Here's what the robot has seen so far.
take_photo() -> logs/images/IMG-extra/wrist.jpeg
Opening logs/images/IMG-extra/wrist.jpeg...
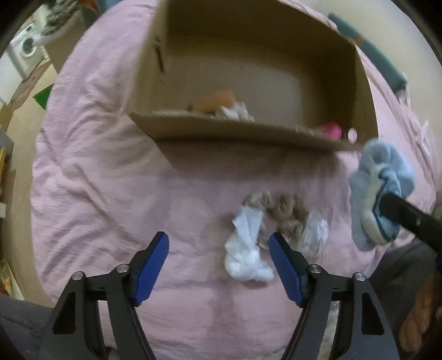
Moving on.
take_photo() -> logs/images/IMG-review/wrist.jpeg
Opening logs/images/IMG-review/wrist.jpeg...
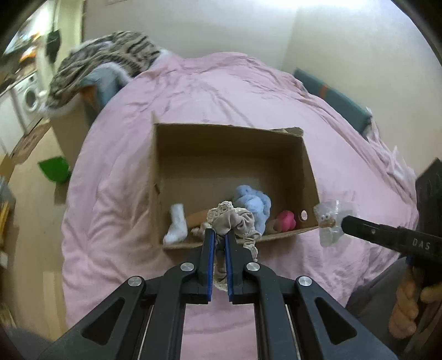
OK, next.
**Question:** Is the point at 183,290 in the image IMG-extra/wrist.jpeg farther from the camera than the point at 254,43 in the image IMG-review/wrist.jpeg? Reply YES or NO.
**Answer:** NO

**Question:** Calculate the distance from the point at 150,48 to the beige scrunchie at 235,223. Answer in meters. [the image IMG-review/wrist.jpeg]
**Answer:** 1.084

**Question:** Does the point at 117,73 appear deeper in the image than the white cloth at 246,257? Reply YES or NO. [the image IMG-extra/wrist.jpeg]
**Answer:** YES

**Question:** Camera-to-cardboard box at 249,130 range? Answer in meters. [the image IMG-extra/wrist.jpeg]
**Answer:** 0.132

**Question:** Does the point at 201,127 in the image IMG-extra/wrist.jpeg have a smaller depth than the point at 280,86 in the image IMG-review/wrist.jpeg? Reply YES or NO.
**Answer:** YES

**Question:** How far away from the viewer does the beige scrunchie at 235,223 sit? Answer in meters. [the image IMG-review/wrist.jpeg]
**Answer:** 0.127

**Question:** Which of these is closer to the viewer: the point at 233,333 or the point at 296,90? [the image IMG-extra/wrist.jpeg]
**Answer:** point at 233,333

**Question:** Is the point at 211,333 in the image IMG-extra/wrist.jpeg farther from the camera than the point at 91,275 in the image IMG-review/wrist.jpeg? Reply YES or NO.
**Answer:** NO

